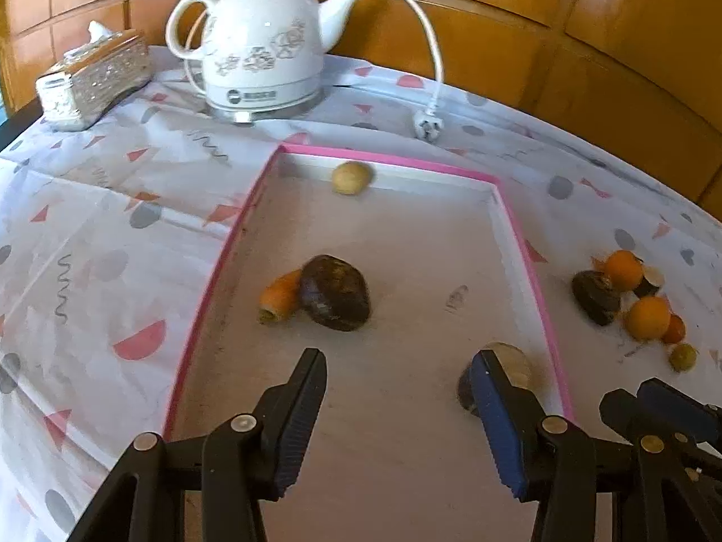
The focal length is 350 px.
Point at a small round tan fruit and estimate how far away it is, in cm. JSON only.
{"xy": [351, 177], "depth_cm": 25.9}
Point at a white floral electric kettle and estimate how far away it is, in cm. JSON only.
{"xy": [266, 32], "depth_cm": 27.2}
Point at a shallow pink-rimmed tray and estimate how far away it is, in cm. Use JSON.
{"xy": [398, 509], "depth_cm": 13.2}
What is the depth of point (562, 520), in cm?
4.5
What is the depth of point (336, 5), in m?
0.300
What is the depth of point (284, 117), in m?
0.355
